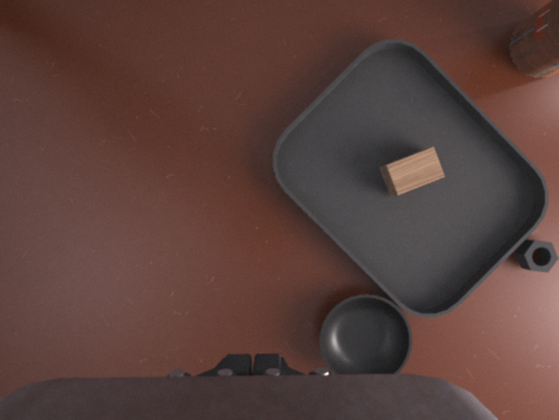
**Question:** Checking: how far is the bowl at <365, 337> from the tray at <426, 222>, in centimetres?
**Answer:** 14.1

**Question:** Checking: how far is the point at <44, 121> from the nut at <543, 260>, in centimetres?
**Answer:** 55.8

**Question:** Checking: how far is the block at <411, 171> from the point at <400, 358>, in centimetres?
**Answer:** 19.5

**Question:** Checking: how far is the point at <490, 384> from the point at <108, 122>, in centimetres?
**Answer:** 50.6

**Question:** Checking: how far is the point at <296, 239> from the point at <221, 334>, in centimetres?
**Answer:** 13.2

